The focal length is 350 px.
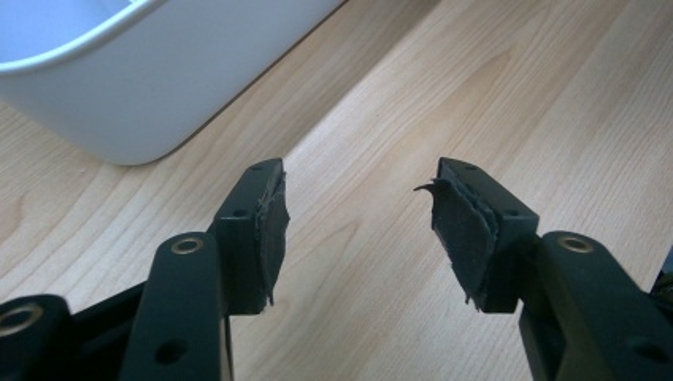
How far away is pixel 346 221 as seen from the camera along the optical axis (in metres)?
0.167

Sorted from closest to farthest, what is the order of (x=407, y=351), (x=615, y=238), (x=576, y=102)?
1. (x=407, y=351)
2. (x=615, y=238)
3. (x=576, y=102)

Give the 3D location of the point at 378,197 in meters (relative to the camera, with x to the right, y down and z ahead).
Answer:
(0.021, 0.003, 0.172)

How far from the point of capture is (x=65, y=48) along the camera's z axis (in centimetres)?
10.0

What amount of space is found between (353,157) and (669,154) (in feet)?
0.561

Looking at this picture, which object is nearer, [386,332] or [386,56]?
[386,332]

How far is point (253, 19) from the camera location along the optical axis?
0.155 m

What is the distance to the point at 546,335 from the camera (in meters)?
0.063

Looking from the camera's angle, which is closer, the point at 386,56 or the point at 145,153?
the point at 145,153

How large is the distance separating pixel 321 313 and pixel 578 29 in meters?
0.232

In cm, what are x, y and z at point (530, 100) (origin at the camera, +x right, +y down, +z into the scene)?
(11.1, -5.1, 19.5)

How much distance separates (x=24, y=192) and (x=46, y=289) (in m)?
0.052

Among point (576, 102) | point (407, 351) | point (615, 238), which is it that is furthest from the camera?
point (576, 102)

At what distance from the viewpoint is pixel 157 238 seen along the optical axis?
6.39 inches

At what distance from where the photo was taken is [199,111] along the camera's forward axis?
16.8 centimetres

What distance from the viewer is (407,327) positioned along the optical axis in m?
0.150

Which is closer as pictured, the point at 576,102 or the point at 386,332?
the point at 386,332

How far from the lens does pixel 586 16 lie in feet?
0.722

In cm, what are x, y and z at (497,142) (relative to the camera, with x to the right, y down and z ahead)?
(8.7, -2.6, 18.5)

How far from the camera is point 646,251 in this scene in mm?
166

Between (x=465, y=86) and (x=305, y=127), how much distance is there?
9.6 cm

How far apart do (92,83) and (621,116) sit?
0.837 feet
